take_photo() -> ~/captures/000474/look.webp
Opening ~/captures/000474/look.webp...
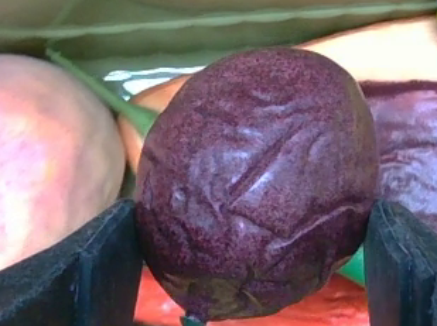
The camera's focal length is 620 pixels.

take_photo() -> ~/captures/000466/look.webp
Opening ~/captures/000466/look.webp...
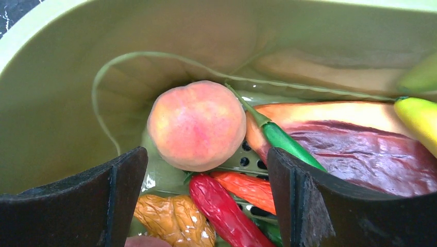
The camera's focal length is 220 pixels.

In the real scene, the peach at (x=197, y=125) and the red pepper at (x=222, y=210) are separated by 85 millimetres, point to point.
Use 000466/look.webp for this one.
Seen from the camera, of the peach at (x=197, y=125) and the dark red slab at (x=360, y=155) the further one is the dark red slab.
